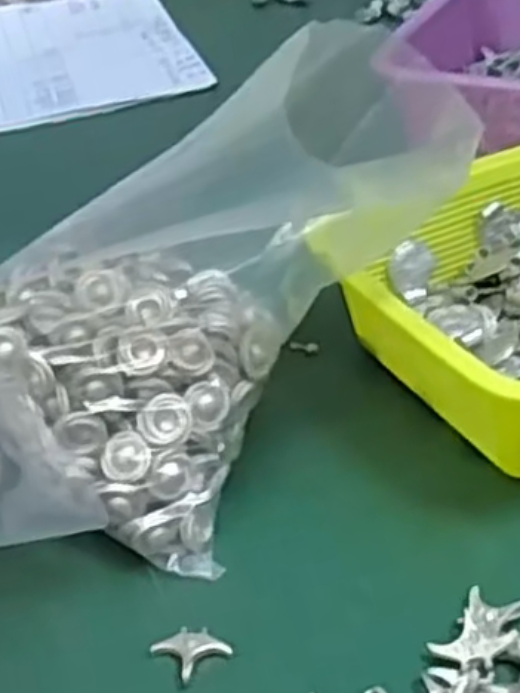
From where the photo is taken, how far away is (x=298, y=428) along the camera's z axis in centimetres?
48.7

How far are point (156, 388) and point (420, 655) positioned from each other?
15.3 centimetres

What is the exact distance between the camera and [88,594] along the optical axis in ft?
1.341

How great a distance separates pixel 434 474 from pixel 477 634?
4.16 inches

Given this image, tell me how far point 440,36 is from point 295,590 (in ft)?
1.670

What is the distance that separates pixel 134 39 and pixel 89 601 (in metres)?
0.676

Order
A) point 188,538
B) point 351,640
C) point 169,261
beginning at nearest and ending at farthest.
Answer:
1. point 351,640
2. point 188,538
3. point 169,261

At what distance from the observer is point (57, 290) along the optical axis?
0.433m

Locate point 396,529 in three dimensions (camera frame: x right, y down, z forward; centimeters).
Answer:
(6.1, 8.3, 43.2)

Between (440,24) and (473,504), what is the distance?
44.8 cm

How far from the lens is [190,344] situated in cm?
41.5

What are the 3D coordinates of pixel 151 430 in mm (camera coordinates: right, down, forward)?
(-46, 36, 405)

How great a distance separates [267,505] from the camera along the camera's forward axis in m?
0.445

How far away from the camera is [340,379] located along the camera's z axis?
0.518 metres

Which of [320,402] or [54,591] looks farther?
[320,402]

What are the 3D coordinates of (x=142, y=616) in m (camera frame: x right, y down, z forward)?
(-0.049, 0.114, 0.397)

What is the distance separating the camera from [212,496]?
428mm

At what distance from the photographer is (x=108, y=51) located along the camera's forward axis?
93.4cm

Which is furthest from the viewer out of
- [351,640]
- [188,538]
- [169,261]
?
[169,261]

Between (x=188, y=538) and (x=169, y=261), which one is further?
(x=169, y=261)

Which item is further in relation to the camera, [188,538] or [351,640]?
[188,538]

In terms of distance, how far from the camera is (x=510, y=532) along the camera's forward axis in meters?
0.425

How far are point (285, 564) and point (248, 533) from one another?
0.025 meters
